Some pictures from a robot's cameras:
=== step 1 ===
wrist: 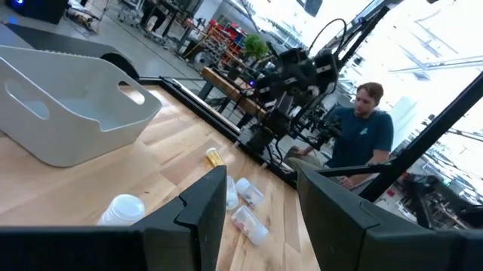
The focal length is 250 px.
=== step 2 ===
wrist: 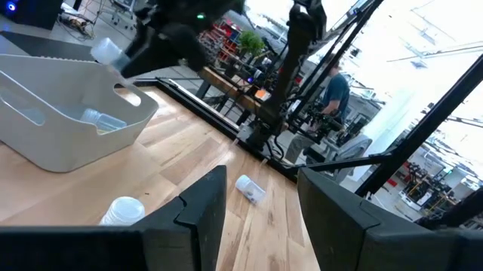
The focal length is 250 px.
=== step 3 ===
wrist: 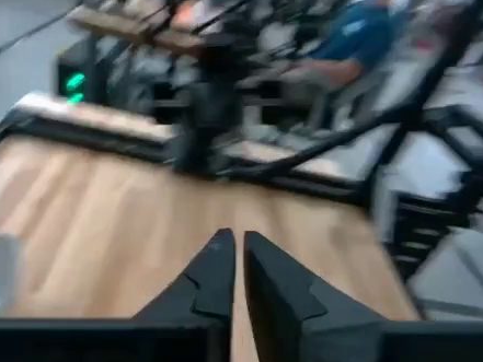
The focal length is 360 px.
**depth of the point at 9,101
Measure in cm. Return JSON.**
{"estimate_cm": 241.6}

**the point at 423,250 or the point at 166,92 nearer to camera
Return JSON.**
{"estimate": "point at 166,92"}

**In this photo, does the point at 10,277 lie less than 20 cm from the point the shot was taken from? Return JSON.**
{"estimate": false}

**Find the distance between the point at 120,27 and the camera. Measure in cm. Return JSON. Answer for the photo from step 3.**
{"estimate_cm": 149.4}

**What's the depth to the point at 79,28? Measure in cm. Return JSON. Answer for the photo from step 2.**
{"estimate_cm": 346.4}

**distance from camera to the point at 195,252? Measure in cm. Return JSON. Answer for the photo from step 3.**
{"estimate_cm": 53.4}

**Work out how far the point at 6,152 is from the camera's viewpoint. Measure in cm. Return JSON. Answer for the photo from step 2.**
{"estimate_cm": 27.3}

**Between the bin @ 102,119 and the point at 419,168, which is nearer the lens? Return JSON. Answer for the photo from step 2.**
{"estimate": "bin @ 102,119"}

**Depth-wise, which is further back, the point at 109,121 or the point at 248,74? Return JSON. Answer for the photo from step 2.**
{"estimate": "point at 248,74"}

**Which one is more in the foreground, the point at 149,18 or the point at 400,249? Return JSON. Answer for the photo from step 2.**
{"estimate": "point at 400,249"}

